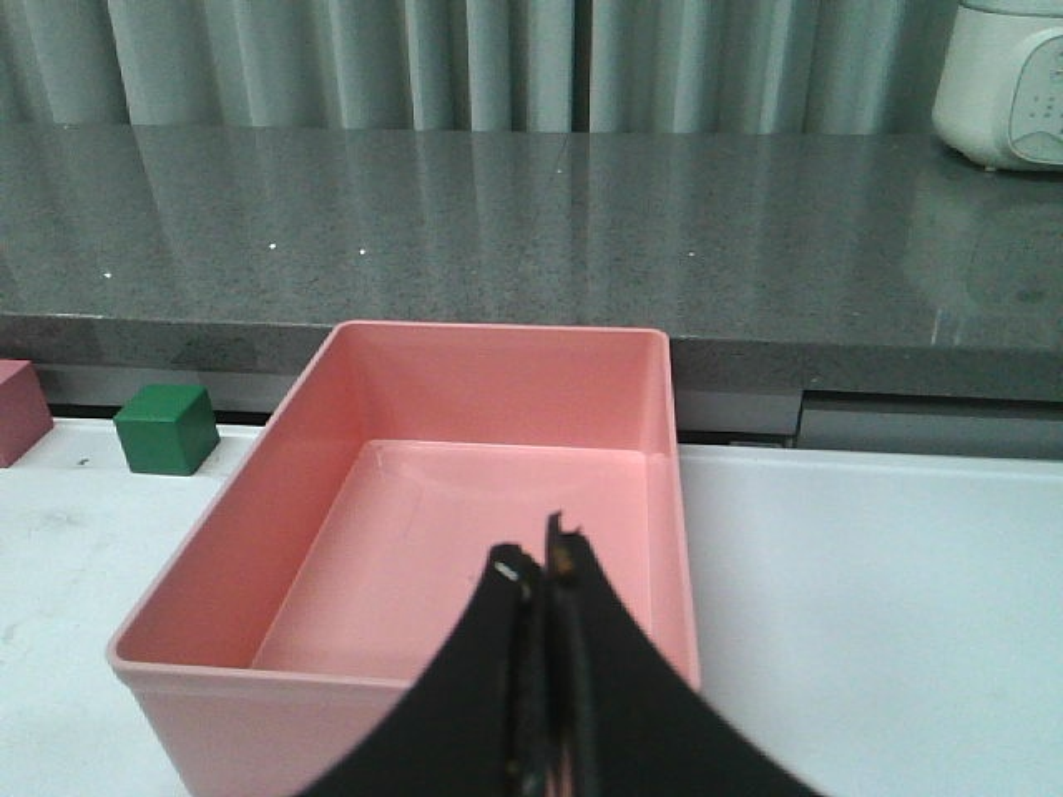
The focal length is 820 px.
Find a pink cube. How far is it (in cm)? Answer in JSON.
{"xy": [27, 407], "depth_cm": 64.3}
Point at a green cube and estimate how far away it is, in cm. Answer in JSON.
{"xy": [168, 432], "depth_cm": 59.1}
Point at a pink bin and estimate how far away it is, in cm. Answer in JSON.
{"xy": [426, 444], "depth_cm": 63.3}
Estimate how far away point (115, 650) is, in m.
0.340
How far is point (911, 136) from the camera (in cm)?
105.7
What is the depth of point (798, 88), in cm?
111.5
